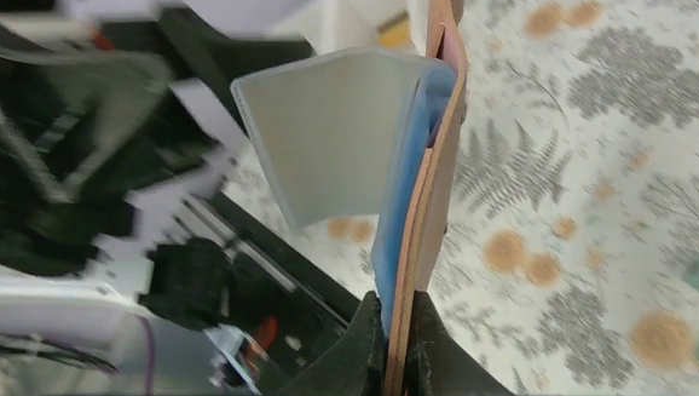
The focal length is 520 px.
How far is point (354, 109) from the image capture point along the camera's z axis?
0.16 metres

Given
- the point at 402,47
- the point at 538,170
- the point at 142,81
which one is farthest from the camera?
the point at 402,47

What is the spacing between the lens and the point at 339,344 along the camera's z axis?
0.10 meters

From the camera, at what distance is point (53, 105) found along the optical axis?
24.4 cm

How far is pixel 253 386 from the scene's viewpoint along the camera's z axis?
604 millimetres

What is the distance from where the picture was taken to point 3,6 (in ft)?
0.98

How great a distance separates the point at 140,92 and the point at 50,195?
0.07 meters

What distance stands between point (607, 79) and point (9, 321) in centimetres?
81.9

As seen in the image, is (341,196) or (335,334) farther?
(335,334)

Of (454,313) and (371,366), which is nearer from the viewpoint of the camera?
(371,366)

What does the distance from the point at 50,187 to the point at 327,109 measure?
0.16 m

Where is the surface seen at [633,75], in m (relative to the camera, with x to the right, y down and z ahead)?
(0.240, -0.104, 0.428)

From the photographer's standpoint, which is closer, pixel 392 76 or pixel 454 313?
pixel 392 76

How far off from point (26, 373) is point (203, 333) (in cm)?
58.3

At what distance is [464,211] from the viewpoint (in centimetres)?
49.4

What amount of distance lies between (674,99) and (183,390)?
653 millimetres

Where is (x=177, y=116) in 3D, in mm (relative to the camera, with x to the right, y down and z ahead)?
(-96, -45, 310)

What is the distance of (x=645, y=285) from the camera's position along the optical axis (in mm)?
361

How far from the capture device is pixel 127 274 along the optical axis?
0.53 m

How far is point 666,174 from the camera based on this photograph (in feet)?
1.25

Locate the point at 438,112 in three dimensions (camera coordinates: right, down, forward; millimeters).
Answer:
(22, -21, 129)

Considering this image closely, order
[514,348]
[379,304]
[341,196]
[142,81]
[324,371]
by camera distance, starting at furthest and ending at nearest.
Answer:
[514,348] → [142,81] → [341,196] → [379,304] → [324,371]

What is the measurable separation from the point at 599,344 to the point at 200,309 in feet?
1.21
